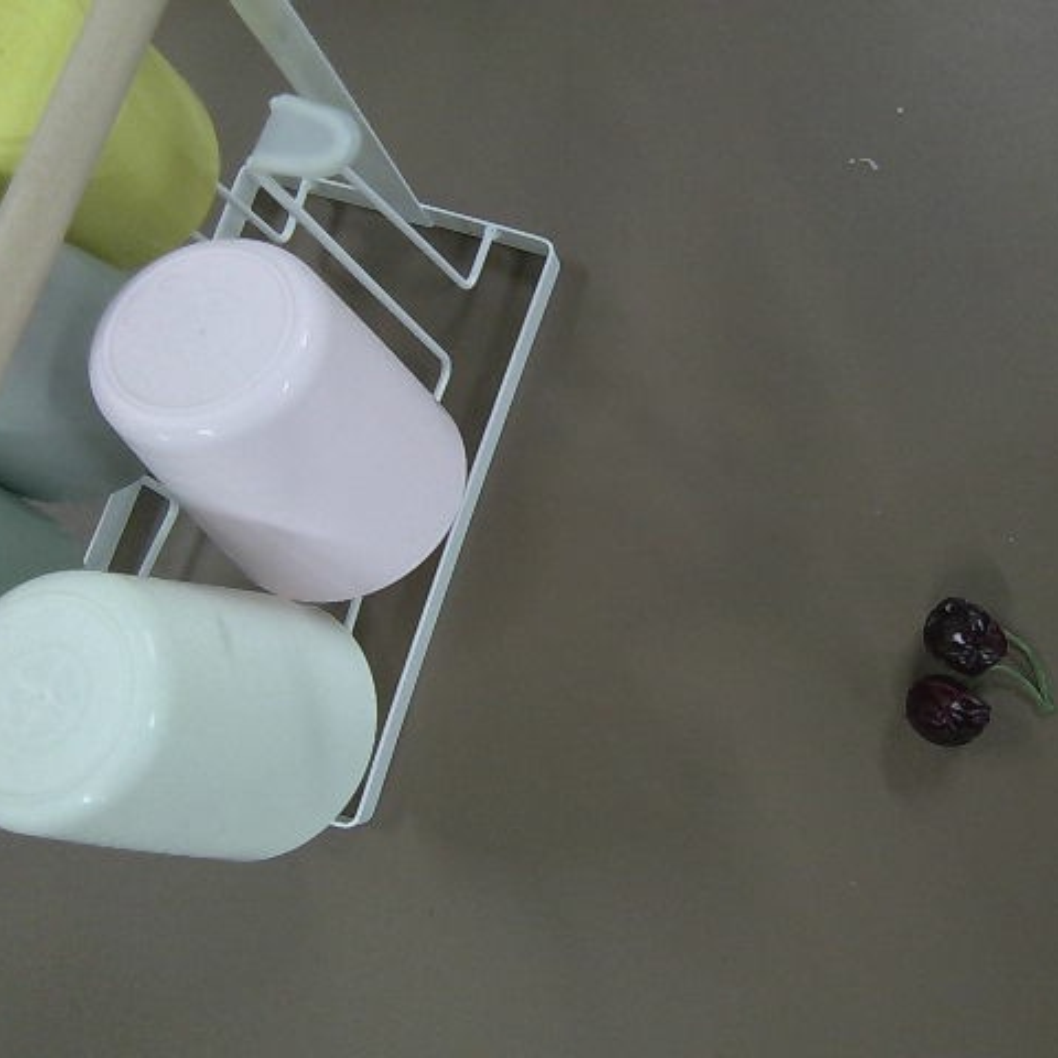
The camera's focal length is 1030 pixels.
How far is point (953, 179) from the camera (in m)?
0.400
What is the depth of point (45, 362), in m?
0.257
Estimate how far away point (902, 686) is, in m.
0.364
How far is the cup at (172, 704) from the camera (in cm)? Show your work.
Physical size ≈ 6.0 cm
Opposite edges: (153, 850), (188, 585)
Apparent size = sqrt((188 - 153)^2 + (850 - 585)^2) = 267 px
Distance from the camera = focal length * physical size / apparent size = 1030 * 6.0 / 267 = 23.1 cm
